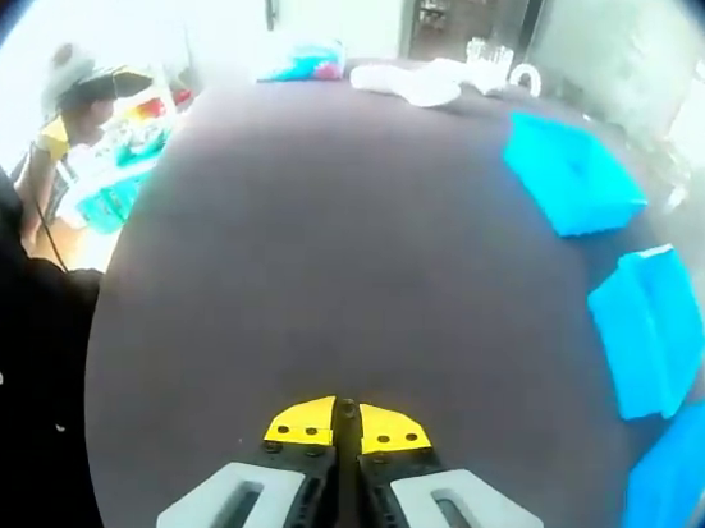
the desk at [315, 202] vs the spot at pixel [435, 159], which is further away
The spot at pixel [435, 159] is more distant.
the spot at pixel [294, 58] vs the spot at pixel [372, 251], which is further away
The spot at pixel [294, 58] is more distant.
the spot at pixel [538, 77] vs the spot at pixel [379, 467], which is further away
The spot at pixel [538, 77] is more distant.
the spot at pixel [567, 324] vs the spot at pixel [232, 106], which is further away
The spot at pixel [232, 106] is more distant.
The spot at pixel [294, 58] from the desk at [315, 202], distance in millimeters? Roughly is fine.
Close to 274 millimetres.
